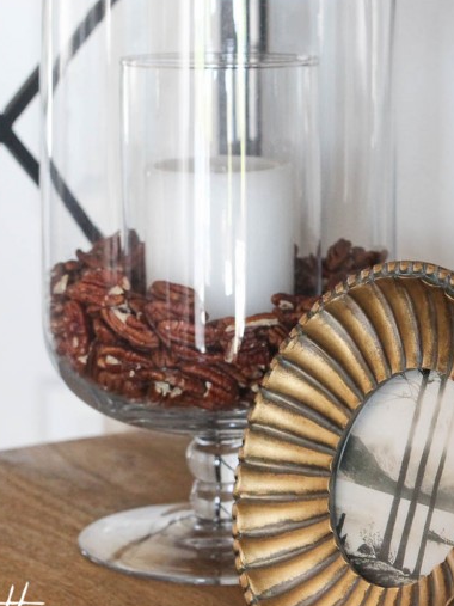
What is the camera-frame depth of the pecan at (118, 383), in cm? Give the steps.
Edge pixels: (97, 384), (146, 386)
Real span across the view ≈ 2.5 cm
Apparent span = √((146 - 97)² + (386 - 384)²) = 49 px
Focal length ≈ 2520 px
Distance from the camera = focal length × real span / apparent span = 2520 × 2.5 / 49 = 128.6 cm
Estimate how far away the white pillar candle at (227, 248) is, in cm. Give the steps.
Edge pixels: (220, 157), (220, 319)
Real span across the view ≈ 8.3 cm
Apparent span = 319 - 157 = 162 px
Distance from the camera = focal length × real span / apparent span = 2520 × 8.3 / 162 = 129.1 cm
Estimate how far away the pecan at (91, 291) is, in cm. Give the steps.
Edge pixels: (66, 288), (122, 296)
Real span across the view ≈ 2.9 cm
Apparent span = √((122 - 66)² + (296 - 288)²) = 57 px
Distance from the camera = focal length × real span / apparent span = 2520 × 2.9 / 57 = 128.2 cm
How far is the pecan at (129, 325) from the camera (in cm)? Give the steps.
Edge pixels: (111, 307), (152, 349)
Real span across the view ≈ 3.0 cm
Apparent span = √((152 - 111)² + (349 - 307)²) = 59 px
Distance from the camera = focal length × real span / apparent span = 2520 × 3.0 / 59 = 128.1 cm
